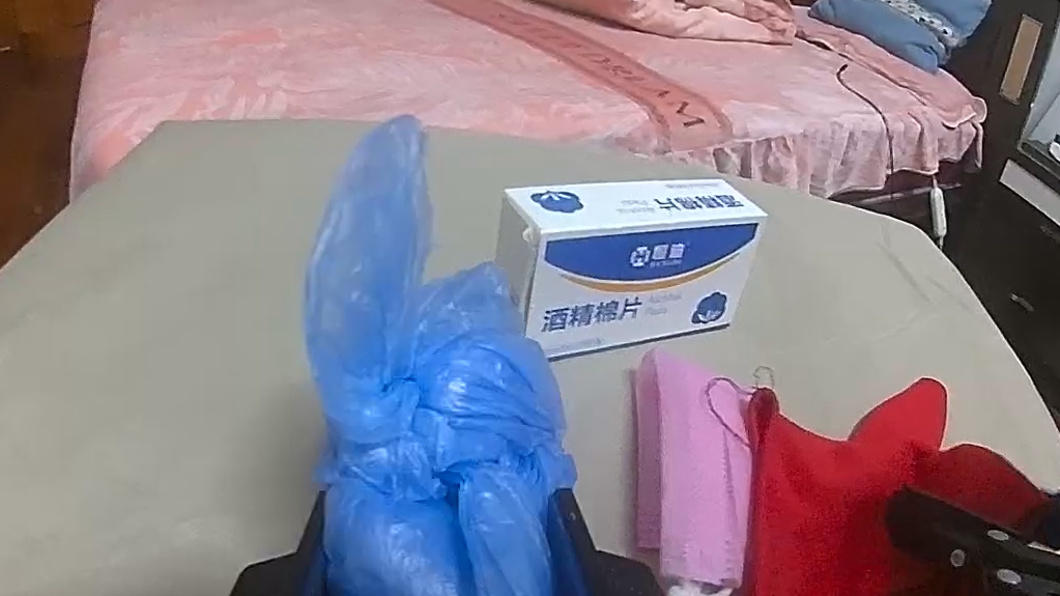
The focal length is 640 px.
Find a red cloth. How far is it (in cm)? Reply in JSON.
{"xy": [826, 566], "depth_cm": 16.0}
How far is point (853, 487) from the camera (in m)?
0.18
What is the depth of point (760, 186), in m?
0.37
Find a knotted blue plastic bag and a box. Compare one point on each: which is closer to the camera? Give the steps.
Knotted blue plastic bag: at (446, 462), depth ≈ 10.6 cm
Box: at (607, 266), depth ≈ 21.3 cm
Depths: 10.6 < 21.3
Answer: knotted blue plastic bag
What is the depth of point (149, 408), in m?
0.20
